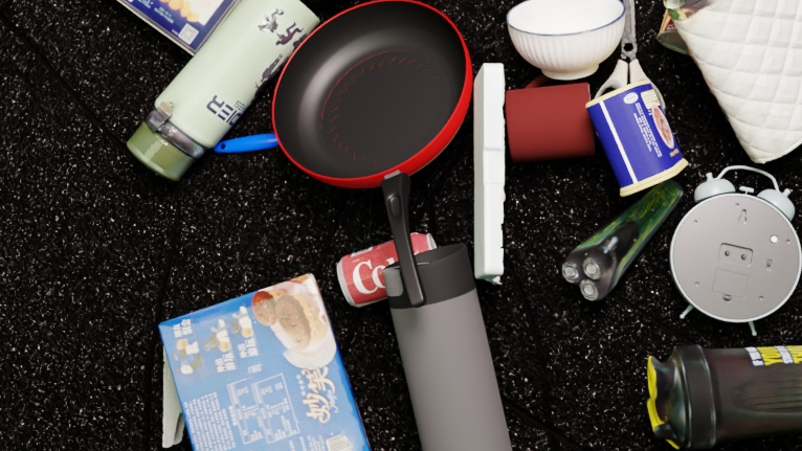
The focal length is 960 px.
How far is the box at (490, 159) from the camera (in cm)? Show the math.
Edges: (490, 62), (488, 281)
True size parallel to the image plane ~ 21.1 cm
Apparent size = sqrt((490 - 488)**2 + (281 - 62)**2) = 219 px
Depth = focal length * true size / apparent size = 960 * 21.1 / 219 = 92.5 cm
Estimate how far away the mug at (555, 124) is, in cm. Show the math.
Edges: (505, 121), (591, 121)
True size parallel to the image plane ~ 8.6 cm
Apparent size = 591 - 505 = 86 px
Depth = focal length * true size / apparent size = 960 * 8.6 / 86 = 96.0 cm
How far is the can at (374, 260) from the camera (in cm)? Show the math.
Edges: (338, 281), (436, 247)
True size parallel to the image plane ~ 10.4 cm
Apparent size = sqrt((436 - 338)**2 + (281 - 247)**2) = 104 px
Depth = focal length * true size / apparent size = 960 * 10.4 / 104 = 96.0 cm
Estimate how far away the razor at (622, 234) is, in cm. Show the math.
Edges: (678, 183), (576, 285)
True size parallel to the image plane ~ 14.1 cm
Apparent size = sqrt((678 - 576)**2 + (285 - 183)**2) = 144 px
Depth = focal length * true size / apparent size = 960 * 14.1 / 144 = 94.0 cm
